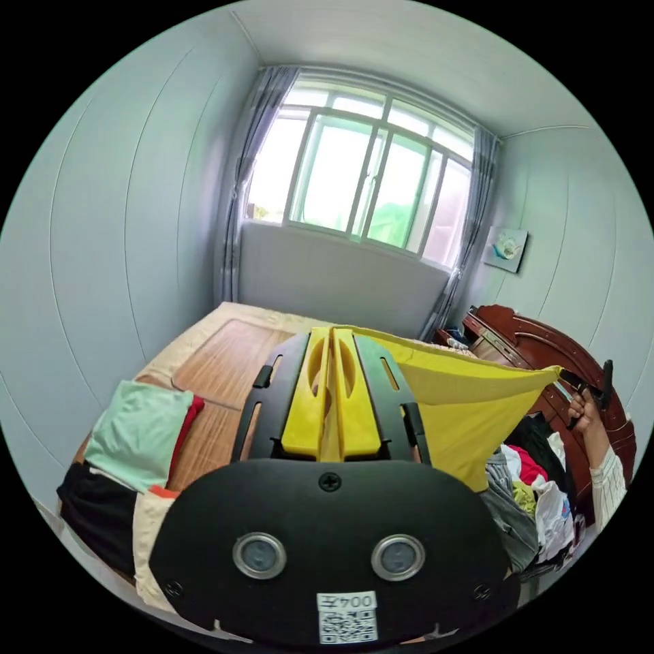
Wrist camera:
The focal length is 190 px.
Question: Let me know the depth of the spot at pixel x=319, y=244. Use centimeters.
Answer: 202.2 centimeters.

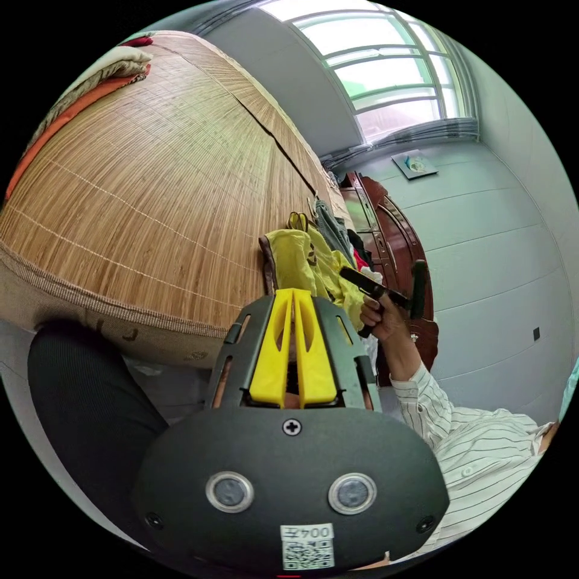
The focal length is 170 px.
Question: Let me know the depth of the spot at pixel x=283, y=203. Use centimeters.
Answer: 50.0 centimeters.

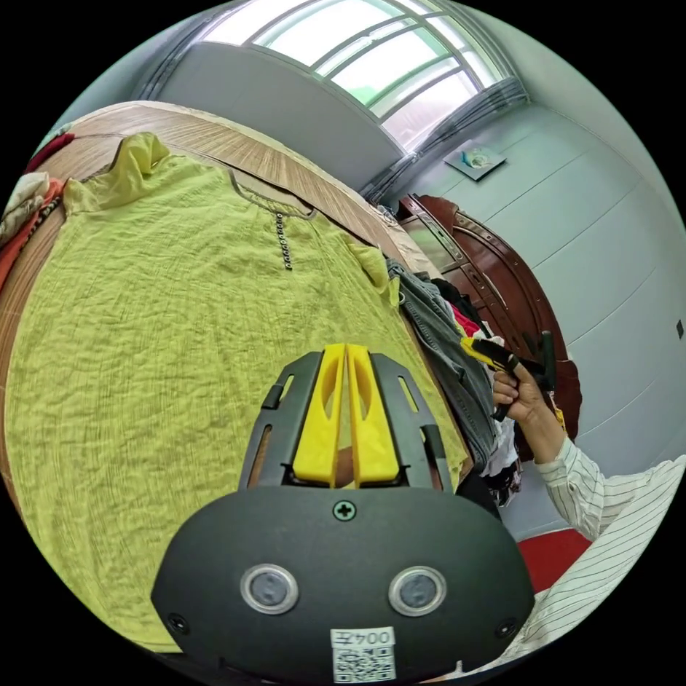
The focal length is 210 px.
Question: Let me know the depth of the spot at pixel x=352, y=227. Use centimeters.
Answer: 73.8 centimeters.

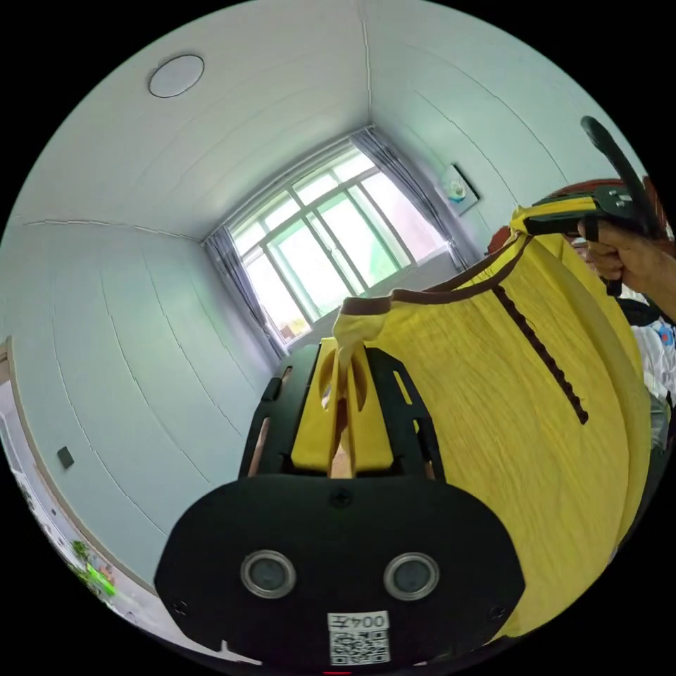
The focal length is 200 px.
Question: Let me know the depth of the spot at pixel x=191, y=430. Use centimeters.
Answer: 141.8 centimeters.

